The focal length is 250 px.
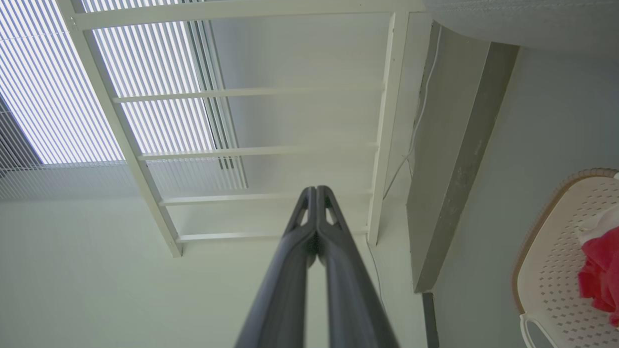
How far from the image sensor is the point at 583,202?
33.0cm

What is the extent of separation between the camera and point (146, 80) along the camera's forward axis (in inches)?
31.66

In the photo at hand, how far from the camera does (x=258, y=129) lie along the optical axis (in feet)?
3.342

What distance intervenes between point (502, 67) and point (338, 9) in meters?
0.418

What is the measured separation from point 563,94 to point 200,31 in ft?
3.026

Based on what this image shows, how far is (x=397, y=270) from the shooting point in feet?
3.364

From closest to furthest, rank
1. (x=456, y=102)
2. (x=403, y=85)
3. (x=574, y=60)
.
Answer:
(x=574, y=60), (x=456, y=102), (x=403, y=85)

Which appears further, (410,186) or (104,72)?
(410,186)

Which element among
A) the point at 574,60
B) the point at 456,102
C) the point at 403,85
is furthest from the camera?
the point at 403,85

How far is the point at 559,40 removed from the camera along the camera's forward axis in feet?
0.609

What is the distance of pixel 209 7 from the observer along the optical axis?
0.609 meters

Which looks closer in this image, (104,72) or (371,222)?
(104,72)

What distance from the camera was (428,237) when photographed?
2.843ft

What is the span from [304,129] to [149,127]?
0.586 metres

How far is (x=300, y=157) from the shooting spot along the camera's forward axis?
3.491ft

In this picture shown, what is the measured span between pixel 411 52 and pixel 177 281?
50.78 inches

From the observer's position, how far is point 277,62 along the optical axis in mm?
883

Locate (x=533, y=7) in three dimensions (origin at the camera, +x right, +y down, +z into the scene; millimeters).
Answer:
(170, -127, 175)

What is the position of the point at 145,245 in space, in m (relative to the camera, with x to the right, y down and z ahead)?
(-0.743, 0.323, 1.094)

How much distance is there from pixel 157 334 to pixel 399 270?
1.020m

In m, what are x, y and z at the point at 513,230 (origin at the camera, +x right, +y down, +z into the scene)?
(0.495, 0.136, 0.579)

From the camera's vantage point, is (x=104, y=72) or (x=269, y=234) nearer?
(x=104, y=72)

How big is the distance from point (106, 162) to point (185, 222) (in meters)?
0.495
